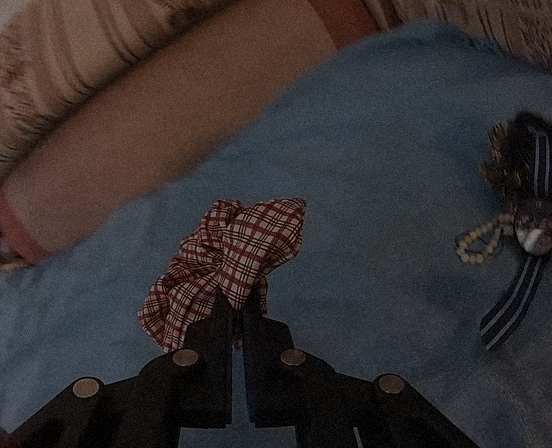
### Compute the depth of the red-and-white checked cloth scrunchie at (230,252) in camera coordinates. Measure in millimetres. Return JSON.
{"value_mm": 117}

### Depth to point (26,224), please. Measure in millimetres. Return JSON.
{"value_mm": 461}

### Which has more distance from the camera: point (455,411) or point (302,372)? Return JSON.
{"value": "point (455,411)"}

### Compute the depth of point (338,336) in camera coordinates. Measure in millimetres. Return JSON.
{"value_mm": 205}

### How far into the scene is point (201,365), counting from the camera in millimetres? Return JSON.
{"value_mm": 75}

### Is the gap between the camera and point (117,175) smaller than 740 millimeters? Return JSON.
{"value": true}

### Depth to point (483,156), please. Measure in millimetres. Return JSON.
{"value_mm": 231}

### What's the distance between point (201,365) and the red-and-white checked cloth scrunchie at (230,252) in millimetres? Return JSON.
{"value_mm": 49}

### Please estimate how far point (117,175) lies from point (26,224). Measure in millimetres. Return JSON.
{"value_mm": 228}

